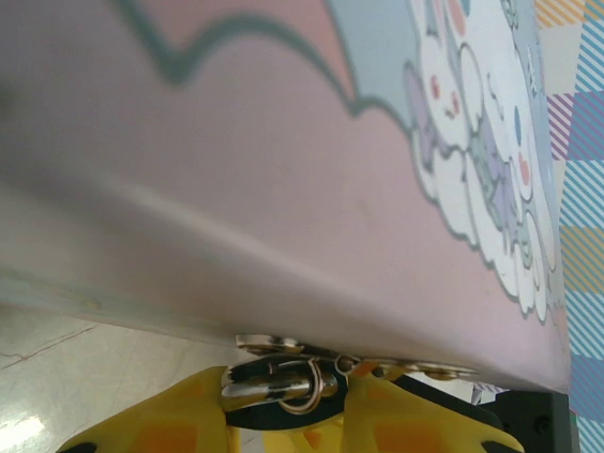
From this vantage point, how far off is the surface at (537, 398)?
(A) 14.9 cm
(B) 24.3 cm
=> A
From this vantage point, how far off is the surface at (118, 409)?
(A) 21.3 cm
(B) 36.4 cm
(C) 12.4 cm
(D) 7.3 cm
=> C
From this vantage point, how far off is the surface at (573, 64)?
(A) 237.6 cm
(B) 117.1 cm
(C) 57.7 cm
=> C
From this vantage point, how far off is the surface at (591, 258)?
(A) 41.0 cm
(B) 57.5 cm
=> B
